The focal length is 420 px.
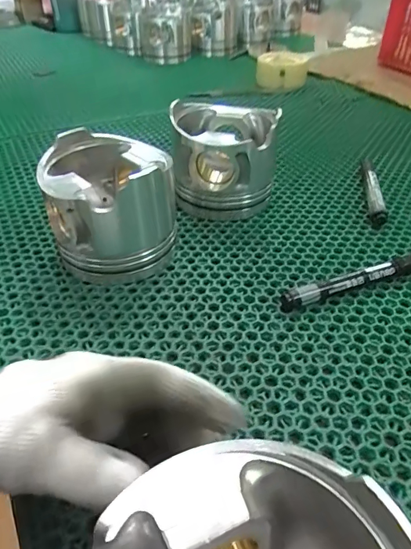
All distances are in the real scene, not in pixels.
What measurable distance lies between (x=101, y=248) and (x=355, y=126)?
0.478 m

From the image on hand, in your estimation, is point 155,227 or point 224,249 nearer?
point 155,227

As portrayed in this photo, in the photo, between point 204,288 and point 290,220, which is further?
point 290,220

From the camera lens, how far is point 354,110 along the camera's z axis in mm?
690

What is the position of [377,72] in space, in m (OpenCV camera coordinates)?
(0.322, -0.379, 0.789)

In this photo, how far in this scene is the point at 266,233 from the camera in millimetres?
426

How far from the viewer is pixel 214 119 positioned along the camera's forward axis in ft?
1.485

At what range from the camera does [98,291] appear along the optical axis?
362 mm

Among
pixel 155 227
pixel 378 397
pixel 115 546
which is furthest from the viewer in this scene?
pixel 155 227

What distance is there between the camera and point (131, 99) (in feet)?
3.275

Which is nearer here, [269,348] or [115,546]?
[115,546]

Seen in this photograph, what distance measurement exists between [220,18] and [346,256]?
30.51 inches

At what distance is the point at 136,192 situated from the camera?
0.315 metres

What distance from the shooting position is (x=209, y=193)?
1.398ft

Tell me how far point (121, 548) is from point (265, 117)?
15.77 inches

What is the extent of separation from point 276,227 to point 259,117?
0.119 m

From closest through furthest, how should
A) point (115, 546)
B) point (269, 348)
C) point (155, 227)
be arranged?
point (115, 546) < point (269, 348) < point (155, 227)

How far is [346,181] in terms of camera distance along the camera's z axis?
50.5 cm

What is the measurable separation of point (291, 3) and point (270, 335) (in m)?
1.033

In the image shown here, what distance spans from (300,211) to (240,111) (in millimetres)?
129

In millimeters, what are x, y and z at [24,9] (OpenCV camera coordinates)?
(-497, -725, 1149)

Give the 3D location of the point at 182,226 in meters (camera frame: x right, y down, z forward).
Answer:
(-0.024, -0.049, 0.432)

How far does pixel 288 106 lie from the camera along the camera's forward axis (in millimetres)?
689
